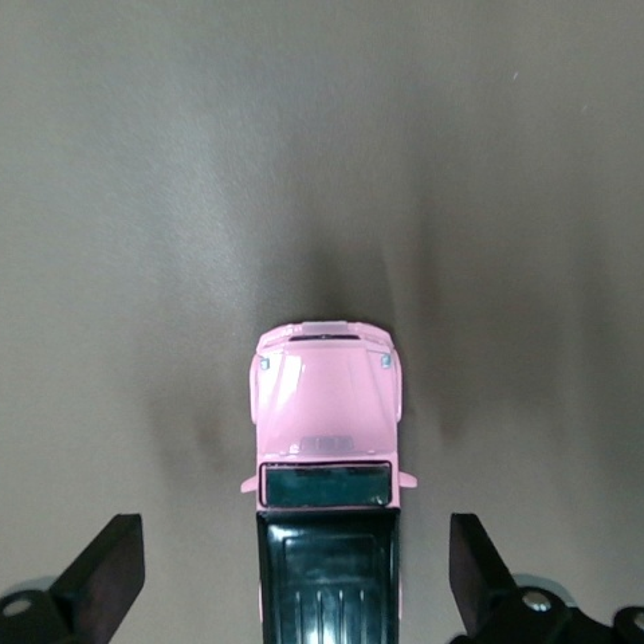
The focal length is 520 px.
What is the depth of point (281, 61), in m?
0.156
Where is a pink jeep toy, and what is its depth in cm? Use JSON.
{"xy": [324, 379], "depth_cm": 15.3}
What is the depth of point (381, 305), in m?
0.173
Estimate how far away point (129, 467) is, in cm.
18.7
